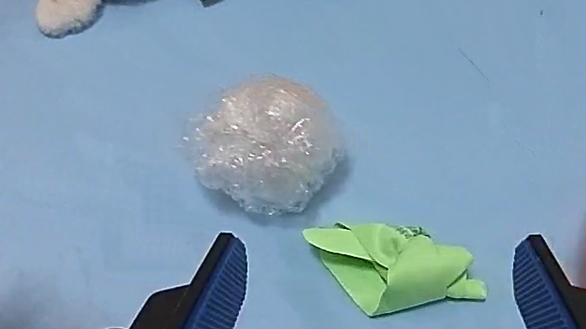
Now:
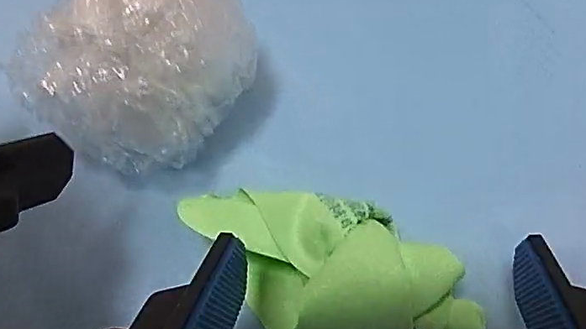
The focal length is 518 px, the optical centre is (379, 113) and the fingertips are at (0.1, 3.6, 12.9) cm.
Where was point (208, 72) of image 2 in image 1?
[319, 154]
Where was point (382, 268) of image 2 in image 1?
[428, 261]
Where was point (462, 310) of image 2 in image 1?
[473, 284]
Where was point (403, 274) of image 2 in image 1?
[440, 263]
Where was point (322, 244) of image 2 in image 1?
[394, 249]
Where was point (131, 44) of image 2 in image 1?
[277, 139]
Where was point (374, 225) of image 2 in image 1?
[422, 237]
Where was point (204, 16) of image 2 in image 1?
[316, 120]
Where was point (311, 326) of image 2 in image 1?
[390, 293]
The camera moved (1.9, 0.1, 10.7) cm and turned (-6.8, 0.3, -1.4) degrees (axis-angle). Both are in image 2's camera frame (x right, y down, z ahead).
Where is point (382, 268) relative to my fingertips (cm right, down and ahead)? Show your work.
In image 1: (428, 261)
Lens distortion: small
Corrected for the turn = (428, 261) rotated by (6.8, -0.3, 1.4) degrees = (421, 197)
Disparity in y = 197 - 268 = -71 px
Pixels from centre = 197 - 113 = 84 px
Depth = (focal length * move down - pixels from centre * move ahead) / disparity = (518 * 0.1 - 84 * 10.7) / (-71) = (51.8 - 898.8) / (-71) = -847 / (-71) = 11.9 cm
Right of the camera = (x - centre x) * depth / focal length = (382 - 379) * 11.9 / 518 = 0.1 cm
Down from the camera = (y - centre y) * depth / focal length = (268 - 113) * 11.9 / 518 = 3.6 cm
Offset = (right, down, depth) - fingertips = (0.1, 3.6, 11.9) - (0.1, 3.6, 12.9) = (0.0, 0.0, -1.0) cm
Between the fingers? yes
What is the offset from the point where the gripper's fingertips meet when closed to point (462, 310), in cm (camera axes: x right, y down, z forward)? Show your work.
In image 1: (473, 284)
Lens distortion: large, but it mostly cancels out here
Corrected for the turn = (473, 284) rotated by (6.8, -0.3, 1.4) degrees = (464, 220)
Disparity in y = 220 - 310 = -90 px
Pixels from centre = 220 - 113 = 107 px
Depth = (focal length * move down - pixels from centre * move ahead) / disparity = (518 * 0.1 - 107 * 10.7) / (-90) = (51.8 - 1144.9) / (-90) = -1093.1 / (-90) = 12.1 cm
Right of the camera ≈ 2.1 cm
Down from the camera ≈ 4.9 cm
Offset = (right, down, depth) - fingertips = (2.1, 4.9, 12.1) - (0.1, 3.6, 12.9) = (2.0, 1.3, -0.8) cm
Between the fingers? yes
